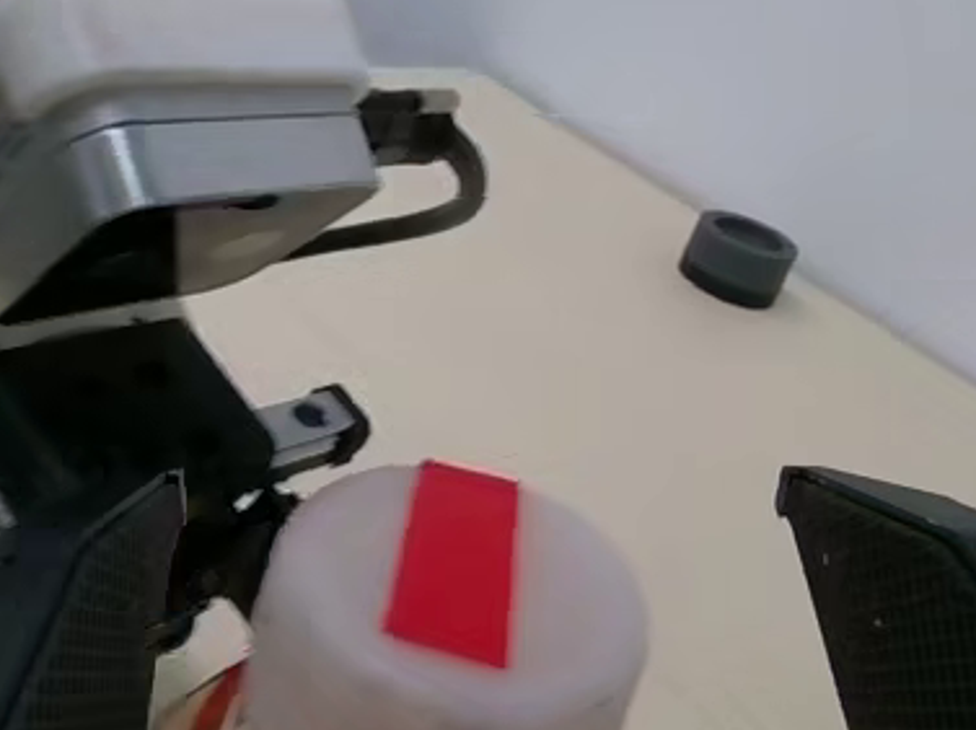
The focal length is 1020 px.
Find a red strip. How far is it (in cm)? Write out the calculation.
Pixel: (454, 583)
Edge pixels: (402, 551), (513, 576)
Size in the image = sqrt((513 - 402)^2 + (576 - 551)^2) = 114 px
Actual size ≈ 1.1 cm
Distance from the camera = focal length * actual size / size in the image = 1020 * 1.1 / 114 = 9.8 cm
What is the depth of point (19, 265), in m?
0.118
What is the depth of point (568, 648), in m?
0.092
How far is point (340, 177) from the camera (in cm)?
12.2
